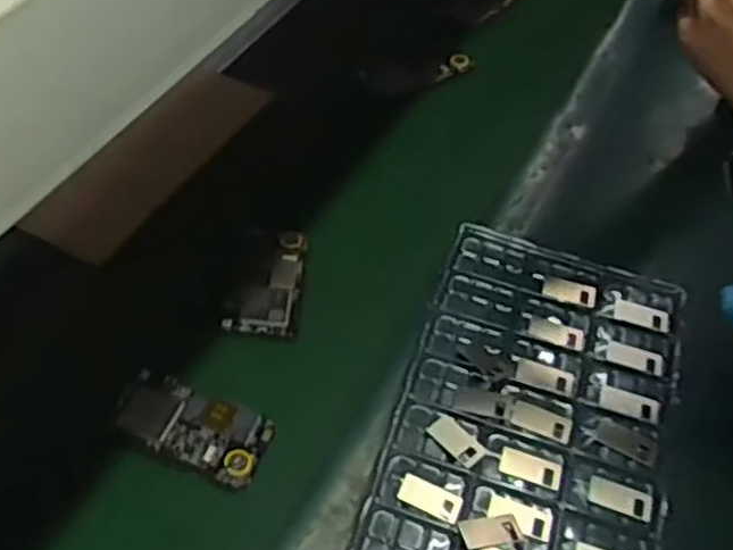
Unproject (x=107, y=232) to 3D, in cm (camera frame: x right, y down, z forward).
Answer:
(-24.5, -4.1, 77.1)

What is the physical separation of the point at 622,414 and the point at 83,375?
418mm

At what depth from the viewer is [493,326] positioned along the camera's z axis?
0.71 m

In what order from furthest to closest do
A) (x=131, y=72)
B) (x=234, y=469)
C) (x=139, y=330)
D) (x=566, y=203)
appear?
1. (x=566, y=203)
2. (x=139, y=330)
3. (x=234, y=469)
4. (x=131, y=72)

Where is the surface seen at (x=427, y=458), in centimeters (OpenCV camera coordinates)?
(4.5, 13.6, 62.5)

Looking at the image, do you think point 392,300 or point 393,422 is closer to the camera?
point 393,422

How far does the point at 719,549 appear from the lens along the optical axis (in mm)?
776

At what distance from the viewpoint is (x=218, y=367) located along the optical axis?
66.7cm

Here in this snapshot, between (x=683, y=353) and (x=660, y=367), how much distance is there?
20 mm

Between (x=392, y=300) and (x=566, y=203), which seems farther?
(x=566, y=203)

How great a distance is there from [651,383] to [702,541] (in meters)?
0.19

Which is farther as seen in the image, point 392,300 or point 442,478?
point 392,300

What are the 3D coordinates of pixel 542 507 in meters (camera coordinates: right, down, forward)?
(0.125, 0.167, 0.612)

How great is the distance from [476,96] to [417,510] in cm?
57.0

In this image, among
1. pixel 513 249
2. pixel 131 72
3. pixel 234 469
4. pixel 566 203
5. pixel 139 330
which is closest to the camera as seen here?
pixel 131 72

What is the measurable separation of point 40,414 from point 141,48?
47.8 cm

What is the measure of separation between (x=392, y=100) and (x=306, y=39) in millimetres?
119

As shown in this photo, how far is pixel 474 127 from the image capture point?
1.01 meters

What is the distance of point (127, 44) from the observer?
0.21 meters

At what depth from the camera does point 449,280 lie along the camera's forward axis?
28.73 inches

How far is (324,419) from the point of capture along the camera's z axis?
64.3 centimetres

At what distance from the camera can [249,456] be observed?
613 millimetres

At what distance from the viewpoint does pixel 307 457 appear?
24.32 inches
